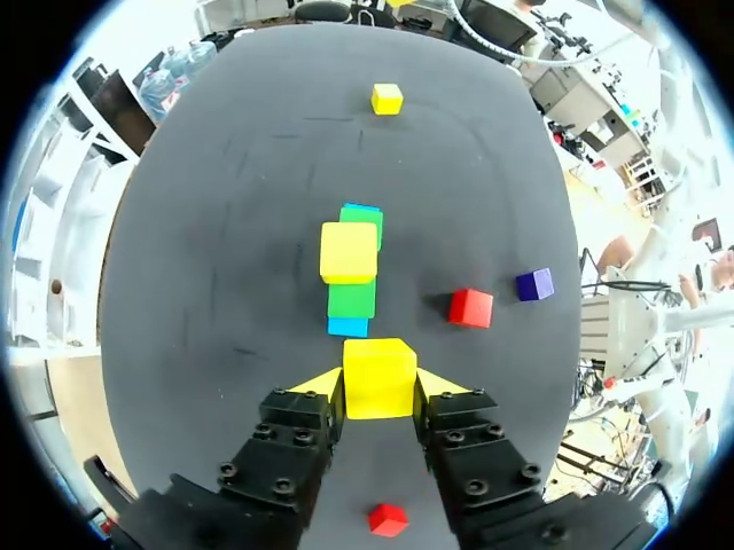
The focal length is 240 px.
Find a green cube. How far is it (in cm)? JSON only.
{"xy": [350, 300], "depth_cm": 15.4}
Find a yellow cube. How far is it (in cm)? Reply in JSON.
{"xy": [348, 262], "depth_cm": 12.9}
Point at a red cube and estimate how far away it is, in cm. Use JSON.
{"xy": [470, 304], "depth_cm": 19.9}
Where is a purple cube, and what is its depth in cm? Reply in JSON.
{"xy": [536, 283], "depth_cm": 21.4}
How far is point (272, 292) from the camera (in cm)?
20.3
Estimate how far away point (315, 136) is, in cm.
23.6
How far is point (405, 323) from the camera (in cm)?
21.7
